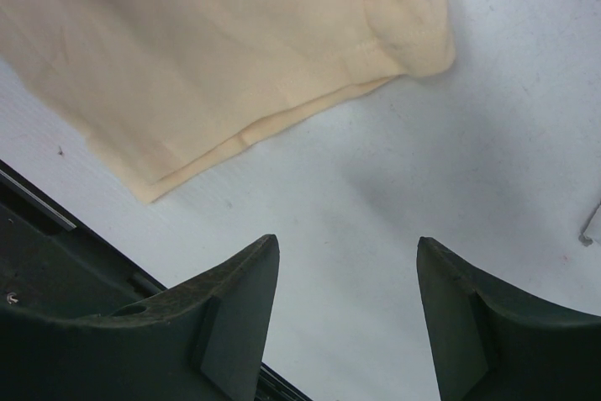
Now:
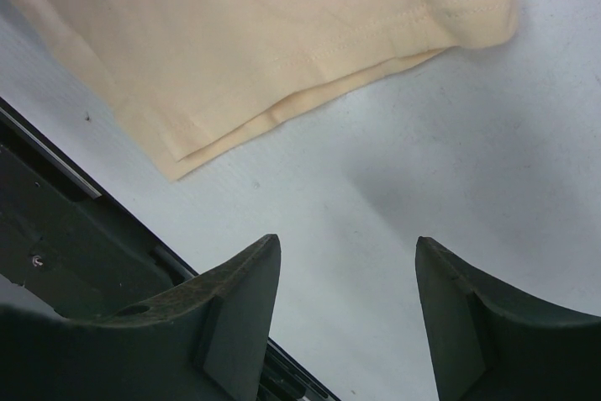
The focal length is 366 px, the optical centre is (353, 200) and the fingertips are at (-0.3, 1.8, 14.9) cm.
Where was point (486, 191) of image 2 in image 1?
[441, 195]
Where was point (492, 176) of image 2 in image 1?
[445, 181]
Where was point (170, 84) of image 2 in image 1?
[141, 113]
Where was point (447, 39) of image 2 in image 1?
[396, 68]
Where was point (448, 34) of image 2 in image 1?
[396, 63]
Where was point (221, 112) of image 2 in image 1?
[193, 137]
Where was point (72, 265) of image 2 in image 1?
[49, 299]
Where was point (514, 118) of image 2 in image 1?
[457, 127]
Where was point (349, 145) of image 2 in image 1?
[314, 162]
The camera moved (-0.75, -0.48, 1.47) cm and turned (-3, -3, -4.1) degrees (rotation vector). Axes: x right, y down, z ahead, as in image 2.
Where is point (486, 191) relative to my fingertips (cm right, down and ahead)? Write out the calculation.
Same point in image 1: (441, 195)
Lens distortion: small
Corrected for the turn = (441, 195) rotated by (3, 3, 4.1) degrees = (463, 183)
Shift in x = 463 - 486 = -23 px
Pixels from centre = 463 - 353 = 110 px
Depth = (focal length · move right - pixels from centre · move ahead) / shift = (366 · (-0.75) - 110 · 1.47) / (-23) = (-274.5 - 161.7) / (-23) = -436.2 / (-23) = 19.0 cm
Right of the camera = (x - centre x) · depth / focal length = (486 - 353) · 19.0 / 366 = 6.9 cm
Down from the camera = (y - centre y) · depth / focal length = (191 - 200) · 19.0 / 366 = -0.5 cm
From the fingertips = (right, down, depth) - fingertips = (6.9, -0.5, 19.0) - (-0.3, 1.8, 14.9) = (7.2, -2.3, 4.1) cm
Would closing now pinch that exact spot? no
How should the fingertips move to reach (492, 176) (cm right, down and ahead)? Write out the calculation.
Same point in image 1: (445, 181)
Lens distortion: small
Corrected for the turn = (445, 181) rotated by (3, 3, 4.1) degrees = (468, 169)
Shift in x = 468 - 492 = -24 px
Pixels from centre = 468 - 353 = 115 px
Depth = (focal length · move right - pixels from centre · move ahead) / shift = (366 · (-0.75) - 115 · 1.47) / (-24) = (-274.5 - 169.05) / (-24) = -443.55 / (-24) = 18.5 cm
Right of the camera = (x - centre x) · depth / focal length = (492 - 353) · 18.5 / 366 = 7.0 cm
Down from the camera = (y - centre y) · depth / focal length = (176 - 200) · 18.5 / 366 = -1.2 cm
From the fingertips = (right, down, depth) - fingertips = (7.0, -1.2, 18.5) - (-0.3, 1.8, 14.9) = (7.3, -3.0, 3.6) cm
Would closing now pinch that exact spot? no
